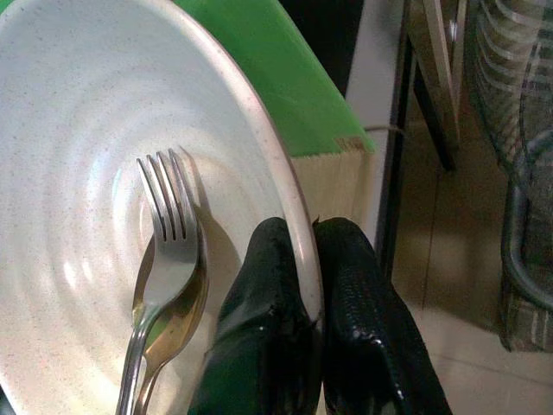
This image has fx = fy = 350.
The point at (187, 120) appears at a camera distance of 12.8 cm.
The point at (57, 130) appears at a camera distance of 14.3 cm.
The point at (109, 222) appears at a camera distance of 16.1 cm.
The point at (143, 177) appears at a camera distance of 14.6 cm.
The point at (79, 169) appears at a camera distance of 15.3 cm.
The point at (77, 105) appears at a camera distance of 13.8 cm.
